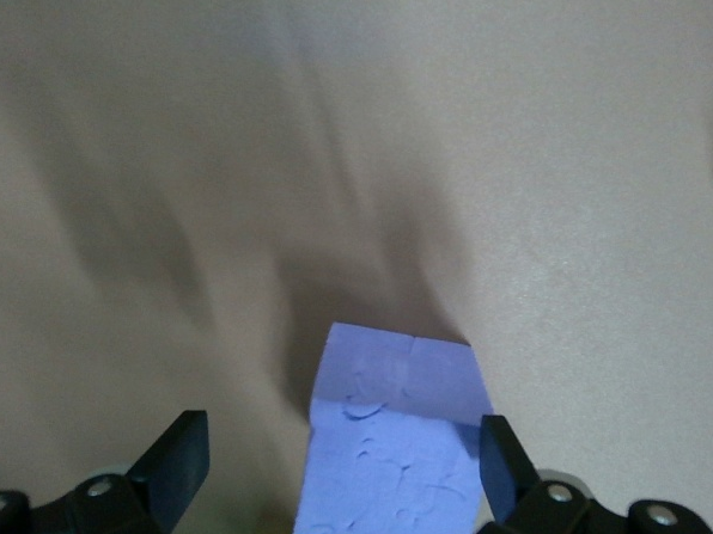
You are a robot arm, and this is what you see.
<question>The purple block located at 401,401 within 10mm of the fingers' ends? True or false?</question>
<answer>false</answer>
